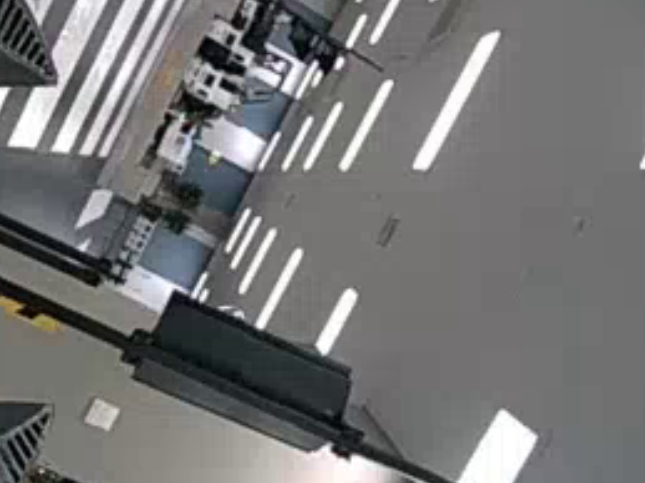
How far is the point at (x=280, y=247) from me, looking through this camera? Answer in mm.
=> 7673 millimetres
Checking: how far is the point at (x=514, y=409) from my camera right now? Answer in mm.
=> 2377 millimetres
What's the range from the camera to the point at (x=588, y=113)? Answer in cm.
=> 290.6 centimetres
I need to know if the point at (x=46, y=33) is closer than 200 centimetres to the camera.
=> no
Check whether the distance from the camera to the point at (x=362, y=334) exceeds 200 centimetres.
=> yes
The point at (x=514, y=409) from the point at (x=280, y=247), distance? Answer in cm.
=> 551.8 centimetres
